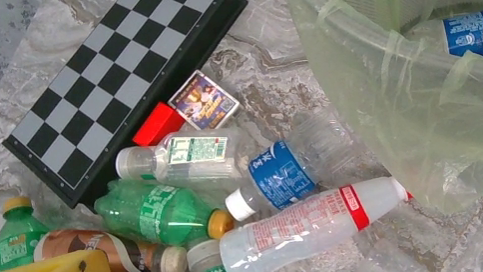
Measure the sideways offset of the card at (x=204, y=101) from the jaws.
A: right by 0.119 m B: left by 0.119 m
B: left by 0.119 m

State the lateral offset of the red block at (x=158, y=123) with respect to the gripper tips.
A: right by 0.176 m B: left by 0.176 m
B: left by 0.176 m

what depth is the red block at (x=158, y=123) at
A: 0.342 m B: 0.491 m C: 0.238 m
B: 0.491 m

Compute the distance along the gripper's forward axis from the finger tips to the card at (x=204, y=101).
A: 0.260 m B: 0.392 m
B: 0.392 m

